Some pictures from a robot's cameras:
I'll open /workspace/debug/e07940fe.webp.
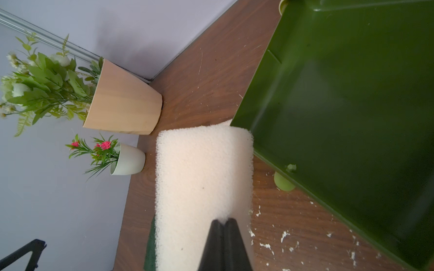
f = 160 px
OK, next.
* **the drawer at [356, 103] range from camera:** 6.8 inches
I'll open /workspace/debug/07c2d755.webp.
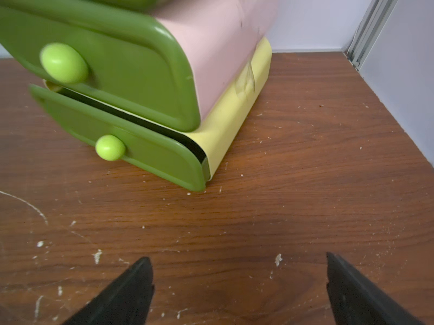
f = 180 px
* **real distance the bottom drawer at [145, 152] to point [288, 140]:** 7.5 inches
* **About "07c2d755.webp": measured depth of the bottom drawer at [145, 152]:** 7.3 inches
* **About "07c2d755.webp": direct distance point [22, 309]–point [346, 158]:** 14.3 inches
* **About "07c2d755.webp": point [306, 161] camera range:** 9.3 inches
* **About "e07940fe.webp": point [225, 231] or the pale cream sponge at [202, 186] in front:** Point [225, 231]
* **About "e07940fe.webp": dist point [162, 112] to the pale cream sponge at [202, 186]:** 20.8 inches
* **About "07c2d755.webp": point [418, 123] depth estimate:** 11.1 inches
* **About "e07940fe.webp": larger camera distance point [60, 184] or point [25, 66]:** Point [60, 184]
